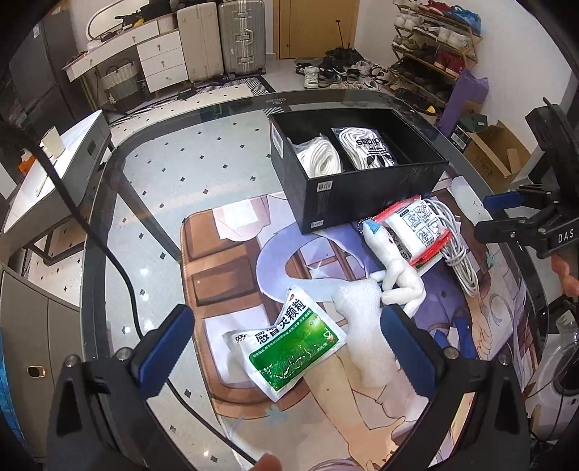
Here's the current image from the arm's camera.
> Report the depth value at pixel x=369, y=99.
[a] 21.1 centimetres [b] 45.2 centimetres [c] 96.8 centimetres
[b]
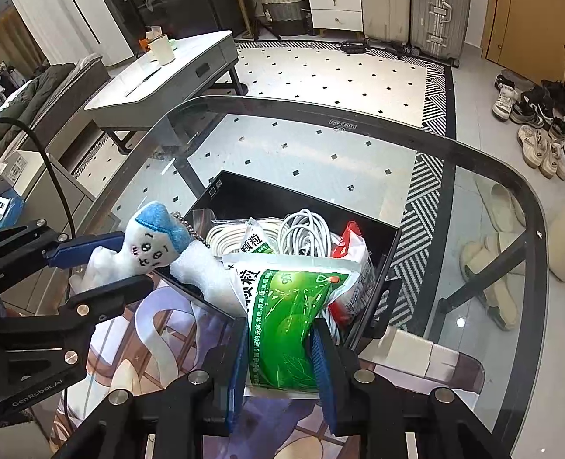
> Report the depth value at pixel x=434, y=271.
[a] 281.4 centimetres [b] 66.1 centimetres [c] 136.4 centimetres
[b]
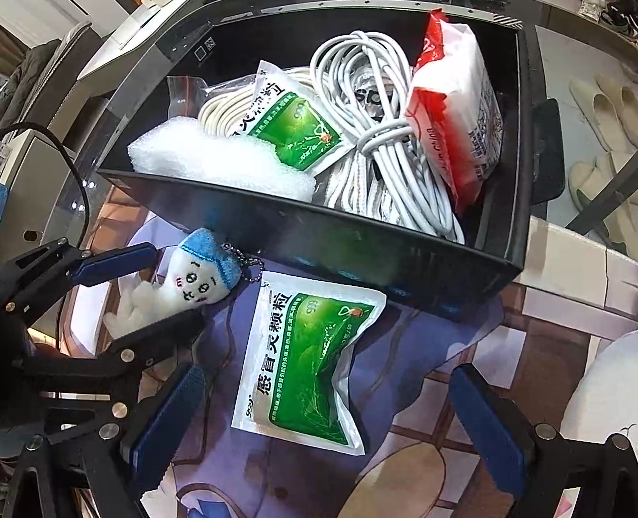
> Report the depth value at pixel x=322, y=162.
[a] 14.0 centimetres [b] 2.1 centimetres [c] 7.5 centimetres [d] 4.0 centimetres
[a]
